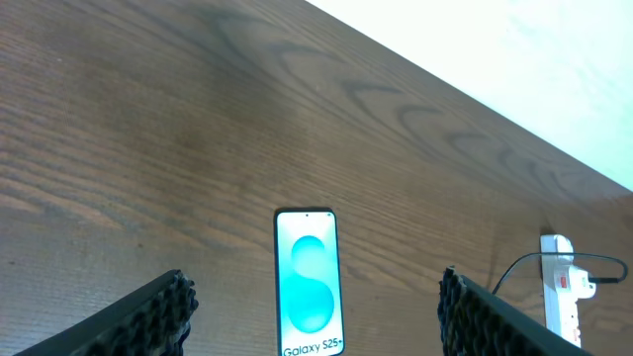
**Question:** how far is the phone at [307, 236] in front of gripper along the direction its pointing
Measure in inches.
**Answer:** Still 8.7 inches.

**Question:** Align with the phone: left or right?
**Answer:** Confirmed: left.

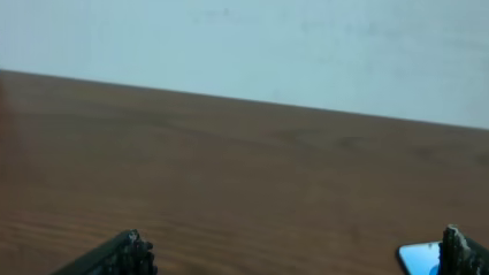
**Question:** how far is the phone in front of gripper along the direction its pointing
Measure in inches.
**Answer:** Still 7.8 inches.

**Question:** Align with the phone: left or right?
**Answer:** Confirmed: right.

